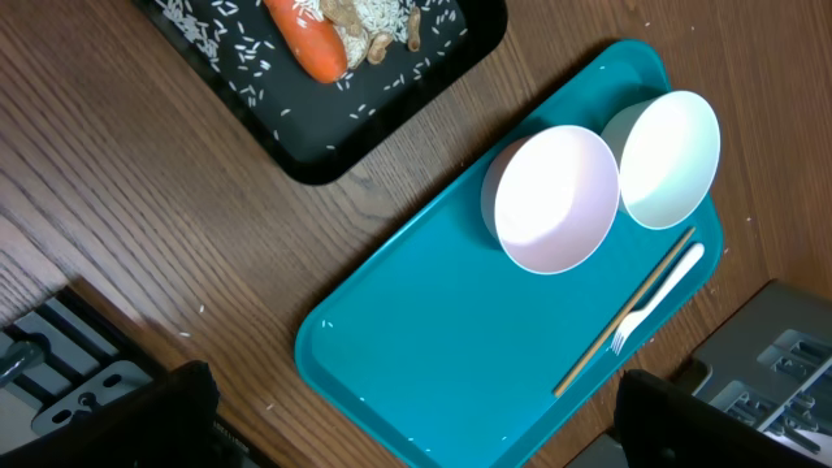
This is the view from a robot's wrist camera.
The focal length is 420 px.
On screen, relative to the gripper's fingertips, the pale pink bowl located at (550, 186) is higher.
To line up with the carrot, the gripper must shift left.
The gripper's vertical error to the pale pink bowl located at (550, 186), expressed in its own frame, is 5.2 cm down.
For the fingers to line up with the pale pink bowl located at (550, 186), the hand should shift 11.7 cm right.
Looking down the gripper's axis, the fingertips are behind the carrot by 21.3 cm.
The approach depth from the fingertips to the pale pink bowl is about 27.9 cm.
